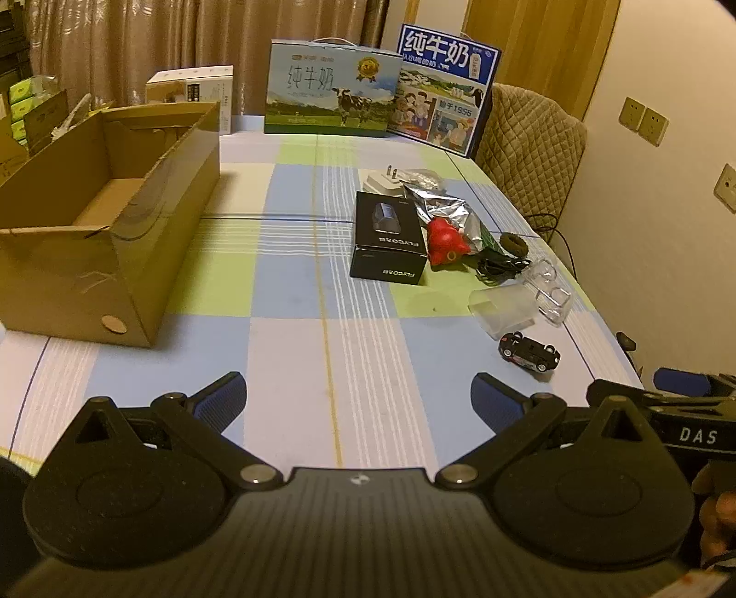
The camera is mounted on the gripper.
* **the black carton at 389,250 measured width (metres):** 0.080
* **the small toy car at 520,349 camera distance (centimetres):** 32.0
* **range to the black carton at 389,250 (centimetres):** 35.6
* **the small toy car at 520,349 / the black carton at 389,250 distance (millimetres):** 171
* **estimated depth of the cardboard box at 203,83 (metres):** 0.521
